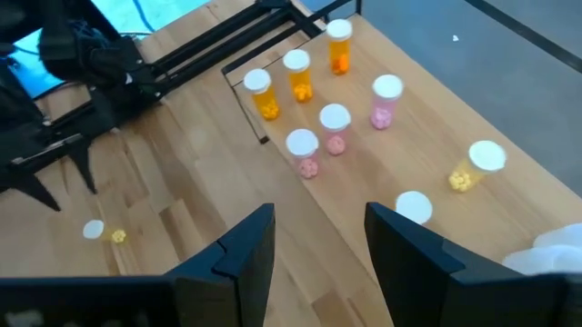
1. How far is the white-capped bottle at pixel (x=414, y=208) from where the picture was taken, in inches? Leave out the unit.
8.8
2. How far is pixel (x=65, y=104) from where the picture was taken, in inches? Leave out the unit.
24.0
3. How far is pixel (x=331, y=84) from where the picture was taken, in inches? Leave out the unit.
14.0
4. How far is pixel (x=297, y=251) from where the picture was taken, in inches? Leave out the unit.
16.8
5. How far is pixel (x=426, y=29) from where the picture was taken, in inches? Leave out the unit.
65.3
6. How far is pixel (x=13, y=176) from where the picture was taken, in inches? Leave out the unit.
13.6
